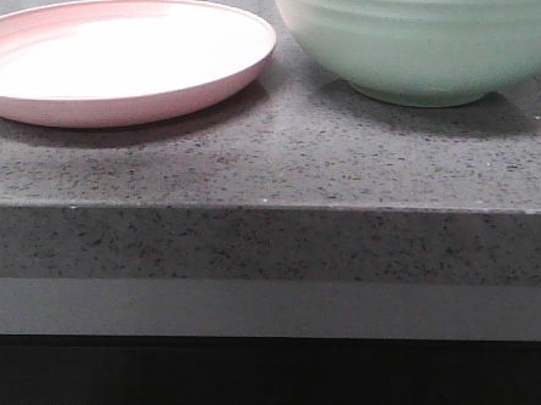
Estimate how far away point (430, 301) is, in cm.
29.3
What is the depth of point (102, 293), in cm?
29.5
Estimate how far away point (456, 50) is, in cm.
27.8
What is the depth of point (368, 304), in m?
0.294
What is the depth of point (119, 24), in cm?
45.4
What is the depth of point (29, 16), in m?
0.424
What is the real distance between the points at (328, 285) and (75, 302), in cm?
12.5
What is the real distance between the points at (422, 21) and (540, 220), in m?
0.099
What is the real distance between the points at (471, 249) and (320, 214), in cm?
6.7
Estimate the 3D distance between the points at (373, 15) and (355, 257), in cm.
11.0
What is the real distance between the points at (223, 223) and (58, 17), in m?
0.258
